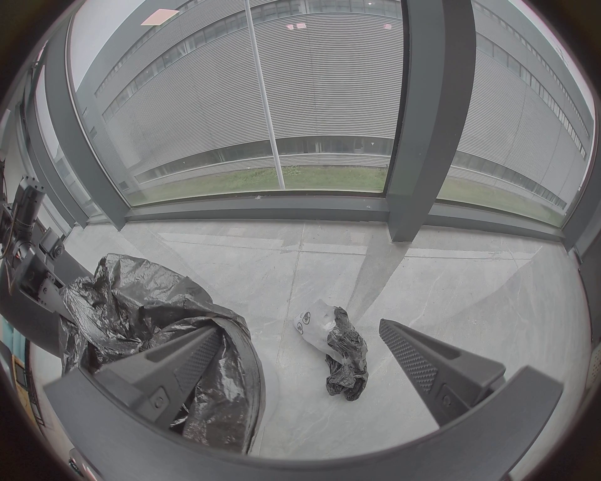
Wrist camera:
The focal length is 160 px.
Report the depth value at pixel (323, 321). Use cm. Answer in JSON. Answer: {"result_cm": 25.9}
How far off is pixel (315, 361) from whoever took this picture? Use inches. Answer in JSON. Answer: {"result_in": 10.8}
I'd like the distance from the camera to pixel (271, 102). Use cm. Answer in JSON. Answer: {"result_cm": 32.9}
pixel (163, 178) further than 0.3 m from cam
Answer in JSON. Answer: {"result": true}
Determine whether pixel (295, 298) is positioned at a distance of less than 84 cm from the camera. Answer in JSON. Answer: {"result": true}
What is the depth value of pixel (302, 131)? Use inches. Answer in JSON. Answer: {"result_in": 15.1}
